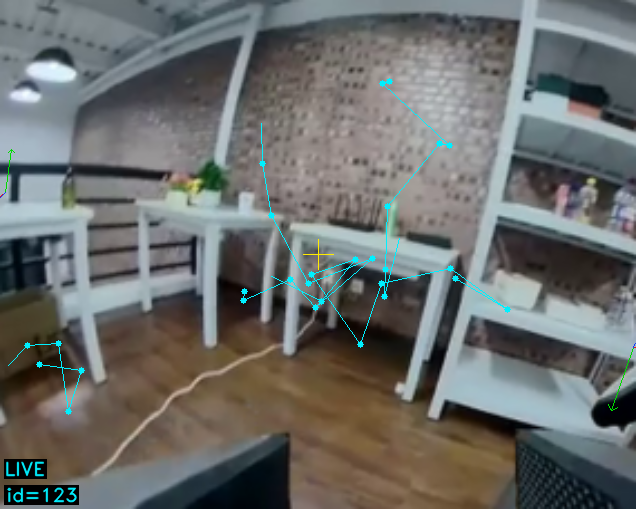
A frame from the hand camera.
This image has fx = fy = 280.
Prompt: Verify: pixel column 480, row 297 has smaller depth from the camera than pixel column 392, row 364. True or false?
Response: true

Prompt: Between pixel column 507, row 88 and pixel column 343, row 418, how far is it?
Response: ~2.00 m

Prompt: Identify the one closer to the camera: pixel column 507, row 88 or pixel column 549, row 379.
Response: Pixel column 549, row 379 sits closer.

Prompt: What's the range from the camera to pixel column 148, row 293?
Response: Approximately 1.96 m.

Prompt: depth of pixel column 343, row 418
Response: That's 1.08 m.

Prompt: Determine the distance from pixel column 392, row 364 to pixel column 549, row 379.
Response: That's roughly 0.93 m.

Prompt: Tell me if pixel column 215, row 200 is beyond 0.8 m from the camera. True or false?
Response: true

